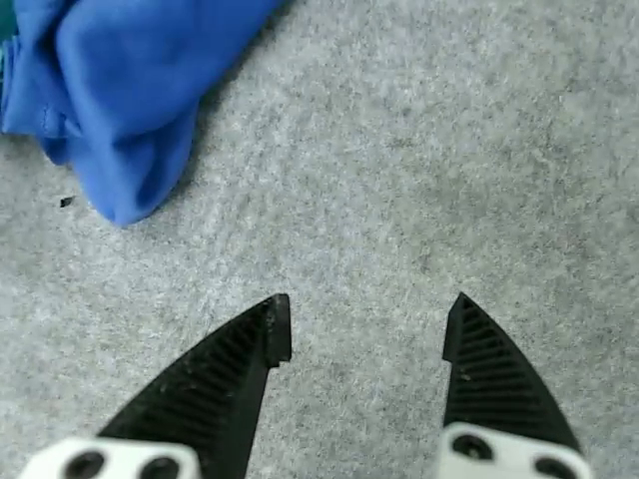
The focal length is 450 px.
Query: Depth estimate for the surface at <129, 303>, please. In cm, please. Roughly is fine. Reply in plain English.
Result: It's about 21 centimeters away.
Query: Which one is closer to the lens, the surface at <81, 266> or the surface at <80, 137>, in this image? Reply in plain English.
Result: The nearer one is the surface at <80, 137>.
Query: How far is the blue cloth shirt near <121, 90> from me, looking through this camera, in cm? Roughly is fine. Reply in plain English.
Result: Looks like 15 centimeters.
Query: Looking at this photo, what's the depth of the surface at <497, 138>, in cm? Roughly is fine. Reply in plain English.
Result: I'd estimate 20 centimeters.
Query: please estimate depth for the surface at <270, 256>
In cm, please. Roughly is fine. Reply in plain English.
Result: It's roughly 21 centimeters from the lens.
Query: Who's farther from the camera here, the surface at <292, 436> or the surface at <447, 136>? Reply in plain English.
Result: The surface at <292, 436> is farther.
